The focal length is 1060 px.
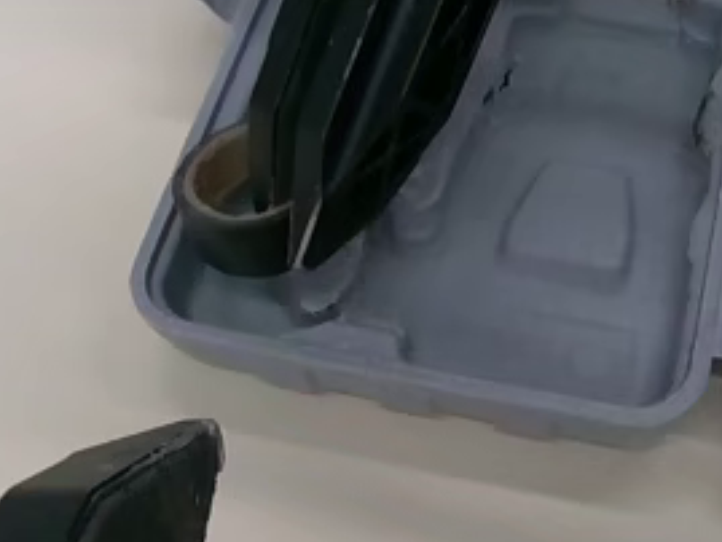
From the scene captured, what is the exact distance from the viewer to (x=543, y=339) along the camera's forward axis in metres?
0.220

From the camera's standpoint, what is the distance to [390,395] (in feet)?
0.706

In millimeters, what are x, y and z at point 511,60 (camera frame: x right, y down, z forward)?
(37, -51, 259)

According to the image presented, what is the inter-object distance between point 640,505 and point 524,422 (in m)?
0.029

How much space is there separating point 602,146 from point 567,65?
0.026m

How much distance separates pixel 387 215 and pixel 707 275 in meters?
0.071

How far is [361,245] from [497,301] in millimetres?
32

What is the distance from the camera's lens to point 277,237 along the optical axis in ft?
0.689

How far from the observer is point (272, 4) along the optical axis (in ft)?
0.864

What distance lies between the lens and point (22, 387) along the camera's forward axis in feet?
0.786

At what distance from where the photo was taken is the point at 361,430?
8.73 inches

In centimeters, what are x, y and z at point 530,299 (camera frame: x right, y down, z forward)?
(3.7, 0.6, 22.5)

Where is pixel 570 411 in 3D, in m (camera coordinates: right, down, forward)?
(0.040, 0.027, 0.198)

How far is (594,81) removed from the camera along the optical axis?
0.834 feet

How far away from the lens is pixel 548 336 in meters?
0.220

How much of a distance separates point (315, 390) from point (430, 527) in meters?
0.038

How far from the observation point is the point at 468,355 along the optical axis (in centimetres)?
22.0

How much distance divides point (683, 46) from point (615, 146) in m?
0.035
